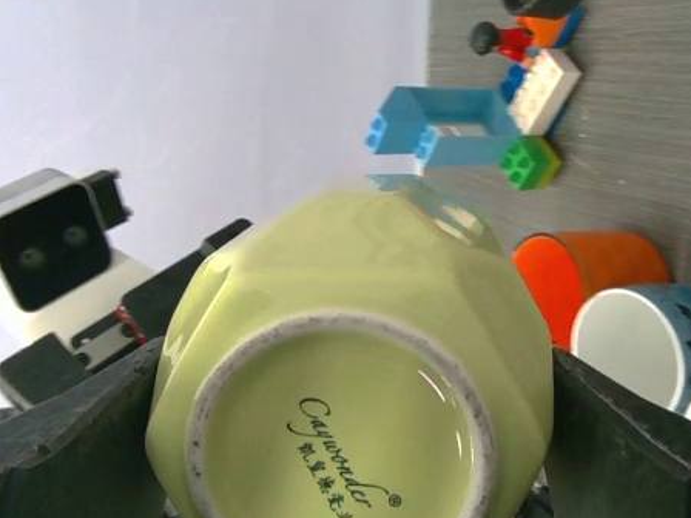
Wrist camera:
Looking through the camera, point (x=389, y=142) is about fifty-two centimetres away.
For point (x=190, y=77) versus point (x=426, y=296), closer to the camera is point (x=426, y=296).
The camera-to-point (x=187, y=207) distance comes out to seventy-five centimetres.
